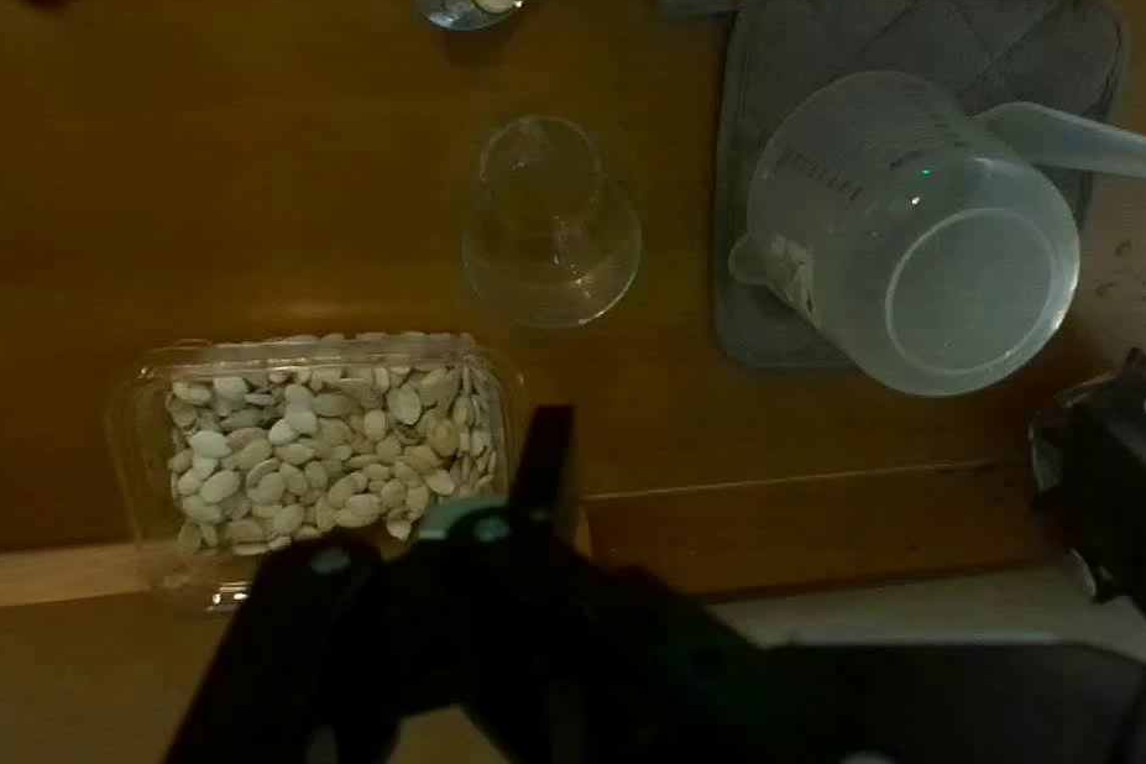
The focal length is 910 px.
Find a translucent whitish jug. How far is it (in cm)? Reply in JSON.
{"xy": [909, 242], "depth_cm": 35.1}
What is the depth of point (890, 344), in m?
0.362
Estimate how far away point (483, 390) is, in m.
0.463
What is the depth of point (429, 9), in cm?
39.1
